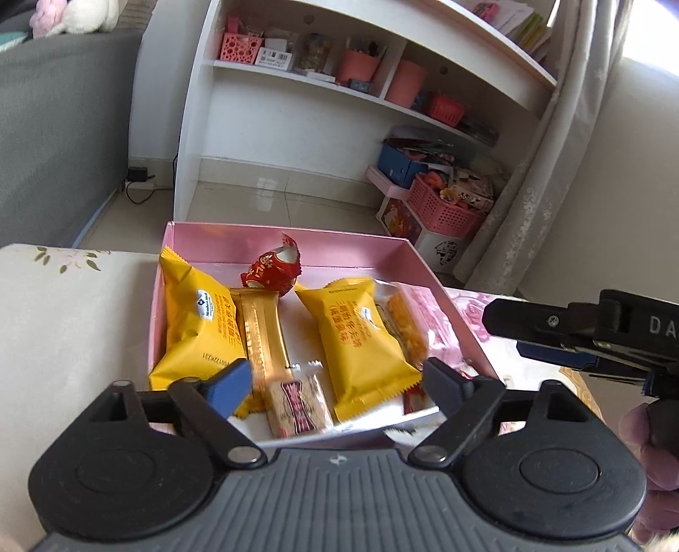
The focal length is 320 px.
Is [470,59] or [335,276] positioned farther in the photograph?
[470,59]

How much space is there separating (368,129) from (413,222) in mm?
381

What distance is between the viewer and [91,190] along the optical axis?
577mm

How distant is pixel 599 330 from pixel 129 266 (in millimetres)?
330

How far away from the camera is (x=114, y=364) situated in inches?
7.09

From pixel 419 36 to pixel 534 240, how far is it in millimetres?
649

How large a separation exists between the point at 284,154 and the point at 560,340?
1.095m

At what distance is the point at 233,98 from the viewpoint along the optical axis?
84.1 centimetres

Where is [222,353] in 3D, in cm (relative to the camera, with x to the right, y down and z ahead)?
(-6.8, 3.9, 17.7)

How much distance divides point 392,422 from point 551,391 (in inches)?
4.41

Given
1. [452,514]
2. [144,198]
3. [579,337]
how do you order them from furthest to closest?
[144,198], [579,337], [452,514]

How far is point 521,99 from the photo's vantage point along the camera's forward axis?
0.617 m

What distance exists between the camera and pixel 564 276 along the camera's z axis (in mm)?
772

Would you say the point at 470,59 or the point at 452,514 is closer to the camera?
the point at 452,514

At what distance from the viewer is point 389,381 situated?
21.9 centimetres

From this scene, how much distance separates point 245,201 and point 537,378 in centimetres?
96.8

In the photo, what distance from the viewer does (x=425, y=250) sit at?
0.975 m

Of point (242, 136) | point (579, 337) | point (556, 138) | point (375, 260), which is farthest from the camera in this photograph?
point (242, 136)

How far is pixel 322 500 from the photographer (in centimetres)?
4.8

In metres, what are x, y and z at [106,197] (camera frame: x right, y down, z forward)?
(-0.644, -0.257, 0.687)

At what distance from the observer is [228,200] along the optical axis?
0.980m

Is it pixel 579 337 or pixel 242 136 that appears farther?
pixel 242 136

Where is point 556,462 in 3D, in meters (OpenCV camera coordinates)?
(0.047, 0.037, 0.048)
